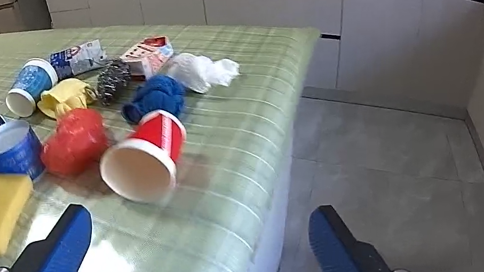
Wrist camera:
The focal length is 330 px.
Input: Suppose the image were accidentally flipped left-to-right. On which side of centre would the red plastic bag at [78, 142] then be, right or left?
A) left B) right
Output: B
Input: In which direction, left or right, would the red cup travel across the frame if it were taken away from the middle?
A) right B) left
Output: B
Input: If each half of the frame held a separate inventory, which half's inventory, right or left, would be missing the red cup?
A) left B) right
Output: B
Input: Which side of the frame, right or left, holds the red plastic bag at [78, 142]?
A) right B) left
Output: B
